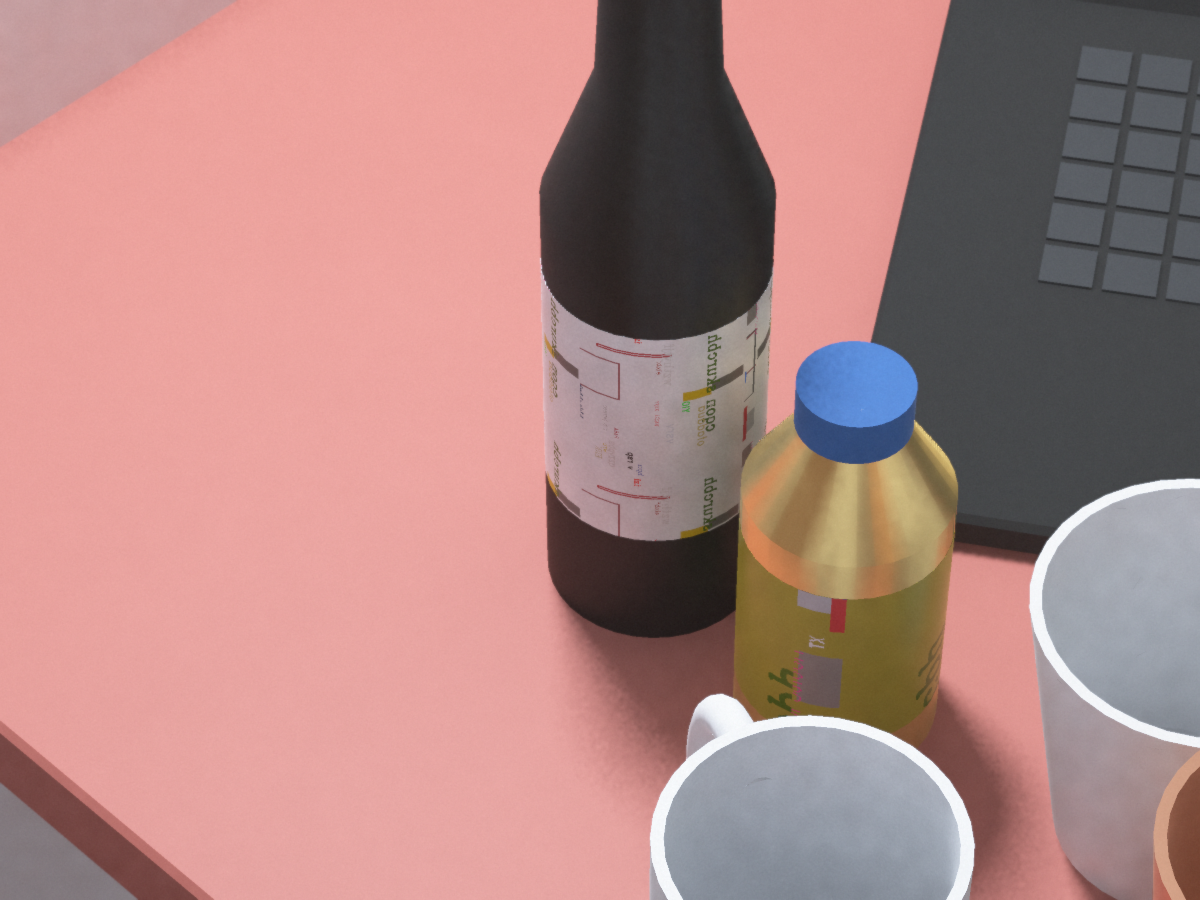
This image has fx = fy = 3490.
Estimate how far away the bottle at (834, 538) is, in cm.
88.1
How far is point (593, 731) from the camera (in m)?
0.94
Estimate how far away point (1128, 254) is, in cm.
104.9
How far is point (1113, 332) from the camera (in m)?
1.03
